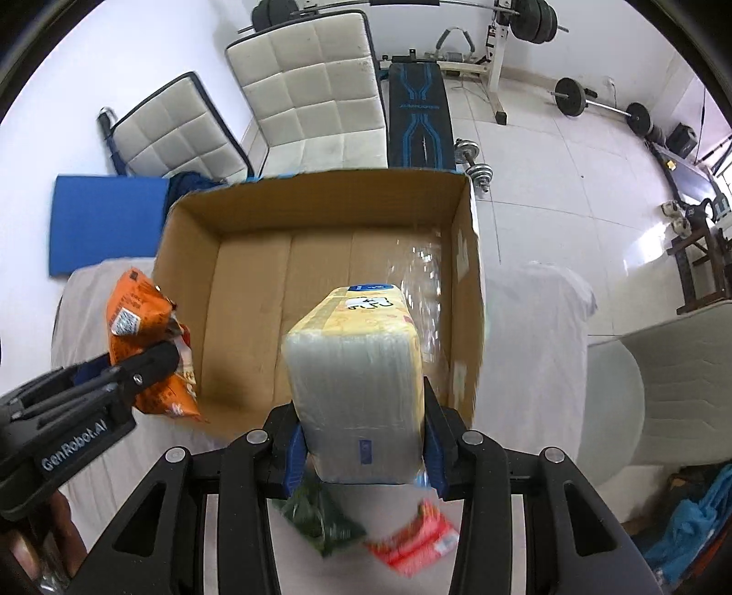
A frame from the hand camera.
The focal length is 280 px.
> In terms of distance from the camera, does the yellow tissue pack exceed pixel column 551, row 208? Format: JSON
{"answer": false}
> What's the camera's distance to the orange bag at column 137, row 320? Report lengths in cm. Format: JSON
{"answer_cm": 11.1}
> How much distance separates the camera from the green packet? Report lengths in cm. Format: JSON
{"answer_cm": 25.8}
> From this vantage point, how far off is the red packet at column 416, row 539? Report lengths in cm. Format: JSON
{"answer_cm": 24.1}
